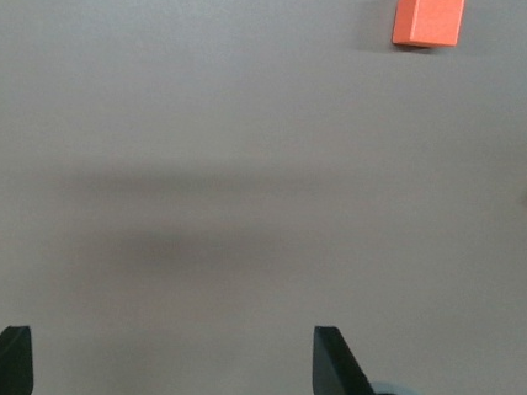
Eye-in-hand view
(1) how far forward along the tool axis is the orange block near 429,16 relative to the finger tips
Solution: around 329 mm
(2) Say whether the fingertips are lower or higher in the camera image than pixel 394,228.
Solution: lower
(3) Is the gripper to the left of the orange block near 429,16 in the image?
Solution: yes
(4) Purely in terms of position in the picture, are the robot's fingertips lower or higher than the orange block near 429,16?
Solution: lower
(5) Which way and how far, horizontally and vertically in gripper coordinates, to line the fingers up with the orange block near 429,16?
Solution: right: 235 mm, up: 175 mm
